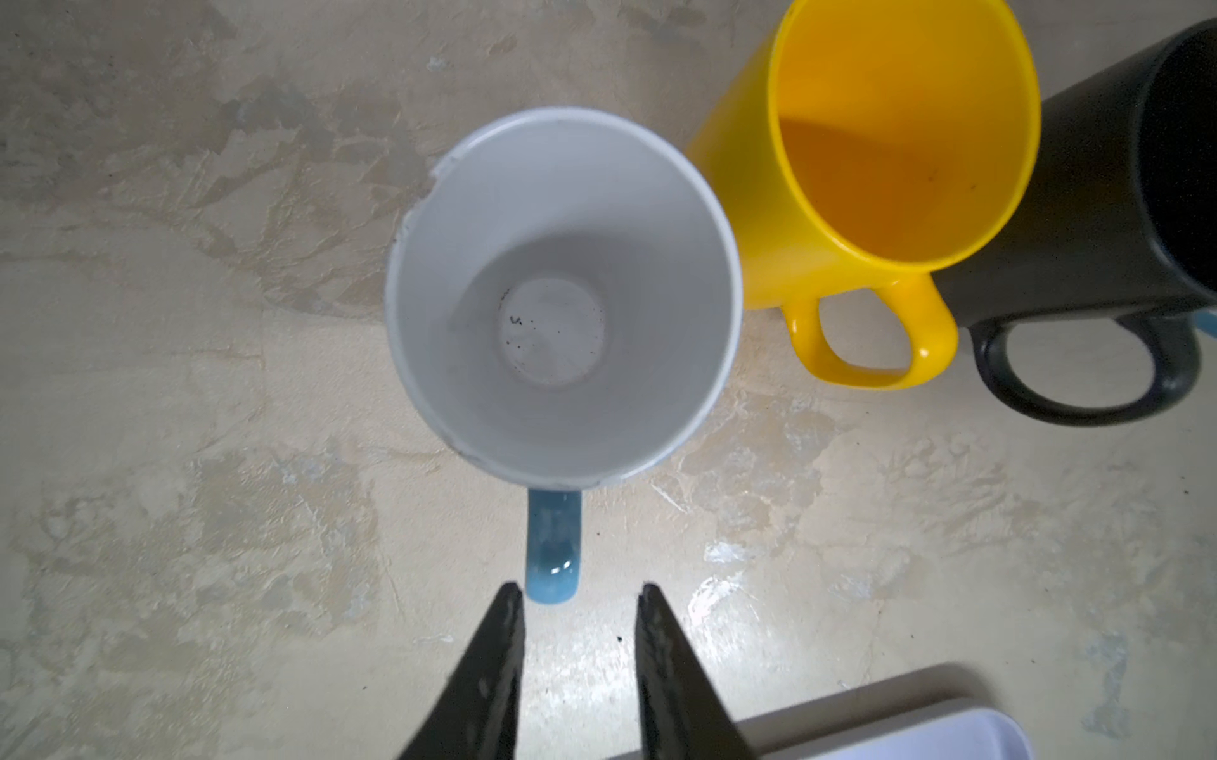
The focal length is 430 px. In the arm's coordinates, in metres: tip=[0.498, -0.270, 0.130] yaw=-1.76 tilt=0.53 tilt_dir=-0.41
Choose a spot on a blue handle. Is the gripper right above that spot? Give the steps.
Blue handle: at (555, 508)
Spot straight below the gripper: (579, 574)
Gap right in the picture: about -0.006 m
Gap up in the picture: about 0.016 m
Picture right, in the arm's axes = (cos(yaw), sin(yaw)) = (cos(-1.76), sin(-1.76)) = (-0.188, -0.982)
Picture up, in the arm's axes = (-sin(yaw), cos(yaw)) = (0.982, -0.188)
Move = gap right * picture right + gap up * picture up = -0.006 * (-0.188, -0.982) + 0.016 * (0.982, -0.188) = (0.017, 0.003) m
Goal = tip + move = (0.498, -0.270) + (0.017, 0.003) = (0.515, -0.267) m
Length of the move = sqrt(0.017^2 + 0.003^2) = 0.017 m
Lined up (within 0.02 m)? 0.017 < 0.02, so yes
